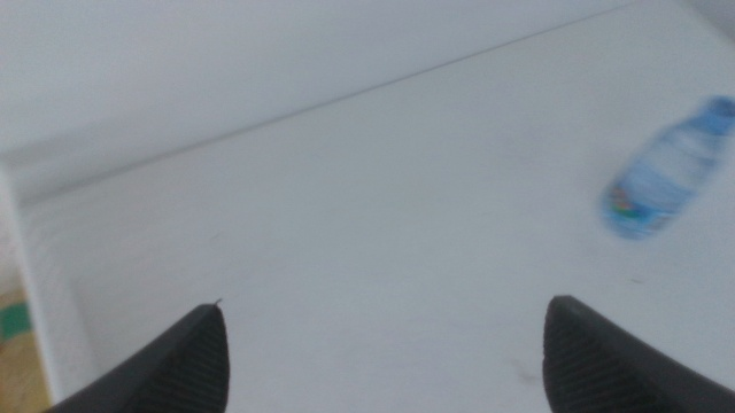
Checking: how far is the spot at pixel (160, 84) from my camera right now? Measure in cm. 49.1 cm
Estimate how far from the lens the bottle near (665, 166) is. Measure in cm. 43.5 cm
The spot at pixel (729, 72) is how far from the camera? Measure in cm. 65.4 cm
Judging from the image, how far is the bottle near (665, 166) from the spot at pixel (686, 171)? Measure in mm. 15 mm
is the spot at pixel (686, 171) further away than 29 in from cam no
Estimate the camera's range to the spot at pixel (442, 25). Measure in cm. 60.7 cm
